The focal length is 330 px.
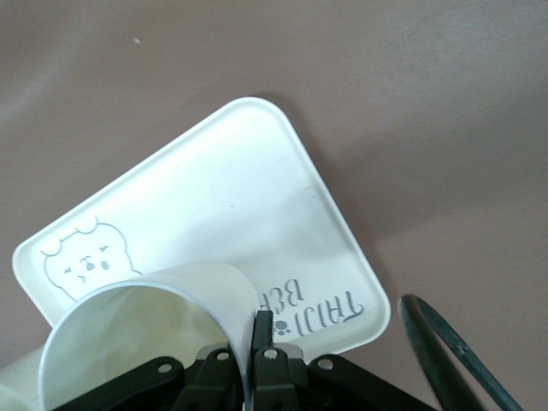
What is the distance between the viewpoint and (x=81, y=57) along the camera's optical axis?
10.59 inches

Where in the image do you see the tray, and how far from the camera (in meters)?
[214, 196], 0.276 meters

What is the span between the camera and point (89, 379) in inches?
5.69

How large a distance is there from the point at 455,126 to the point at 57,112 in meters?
0.32

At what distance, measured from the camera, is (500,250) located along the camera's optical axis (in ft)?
0.81

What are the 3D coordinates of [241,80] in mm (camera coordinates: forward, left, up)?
(251, 26, 96)

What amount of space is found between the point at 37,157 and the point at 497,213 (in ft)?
1.27

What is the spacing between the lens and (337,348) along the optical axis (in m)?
0.28

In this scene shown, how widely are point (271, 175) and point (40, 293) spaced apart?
0.880ft

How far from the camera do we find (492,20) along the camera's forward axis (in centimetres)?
21.4

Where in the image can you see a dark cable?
(432, 352)

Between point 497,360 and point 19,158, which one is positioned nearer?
point 497,360

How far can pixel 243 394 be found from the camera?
0.394ft

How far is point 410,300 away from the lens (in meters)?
0.16

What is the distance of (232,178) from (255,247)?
0.202 feet

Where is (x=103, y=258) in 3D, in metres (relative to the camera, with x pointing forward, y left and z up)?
(0.312, 0.164, -0.049)

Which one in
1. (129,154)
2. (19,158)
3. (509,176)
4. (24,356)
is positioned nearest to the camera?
(509,176)

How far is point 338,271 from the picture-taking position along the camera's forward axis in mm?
273

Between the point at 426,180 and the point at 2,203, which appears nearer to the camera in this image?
the point at 426,180
